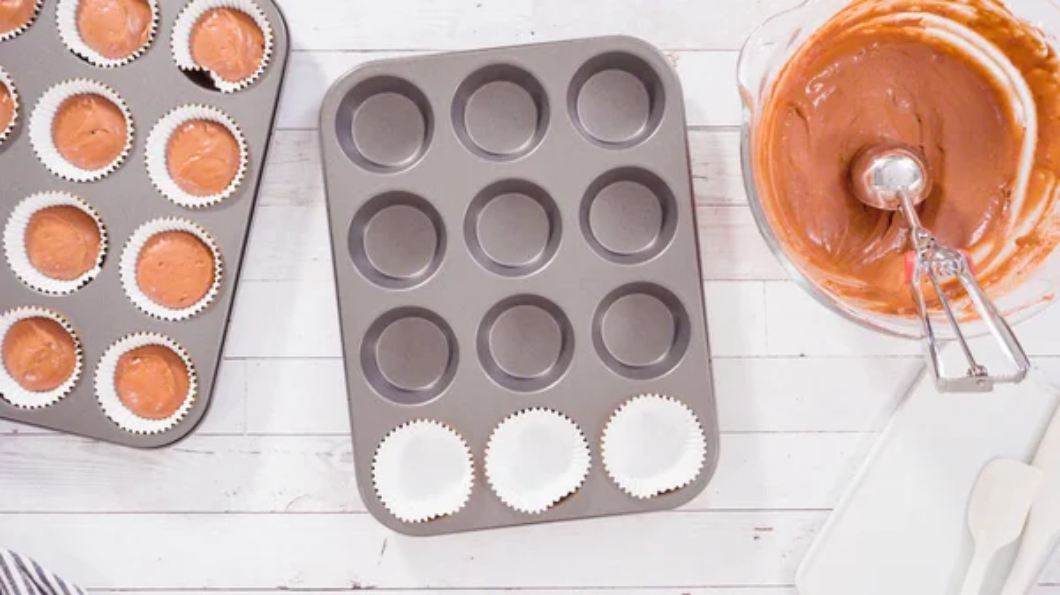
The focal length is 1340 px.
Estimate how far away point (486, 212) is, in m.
0.988
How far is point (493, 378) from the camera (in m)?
0.969
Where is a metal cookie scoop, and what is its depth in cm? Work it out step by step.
Pixel: (933, 263)
Edge pixels: (875, 147), (993, 384)
Size in pixels = sqrt((993 - 875)**2 + (384 - 147)**2) = 265 px
True size ~ 17.2 cm
Distance from the camera = focal length * true size / size in pixels = 1340 * 17.2 / 265 = 87.0 cm
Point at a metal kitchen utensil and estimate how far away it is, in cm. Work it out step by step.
Pixel: (514, 253)
Edge pixels: (493, 52), (546, 518)
Size in pixels = sqrt((546 - 493)**2 + (518 - 52)**2) = 469 px
True size ~ 33.7 cm
Distance from the camera = focal length * true size / size in pixels = 1340 * 33.7 / 469 = 96.3 cm
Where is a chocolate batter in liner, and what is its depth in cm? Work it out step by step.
Pixel: (48, 133)
Edge pixels: (32, 113), (131, 149)
Size in pixels = sqrt((131 - 32)**2 + (149 - 113)**2) = 105 px
True size ~ 7.7 cm
Distance from the camera = focal length * true size / size in pixels = 1340 * 7.7 / 105 = 98.3 cm
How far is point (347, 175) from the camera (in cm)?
94.7
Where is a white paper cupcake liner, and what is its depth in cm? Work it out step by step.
Pixel: (536, 459)
Edge pixels: (495, 491), (580, 429)
Size in pixels = sqrt((580 - 495)**2 + (491 - 429)**2) = 105 px
True size ~ 7.6 cm
Distance from the camera = focal length * true size / size in pixels = 1340 * 7.6 / 105 = 97.0 cm
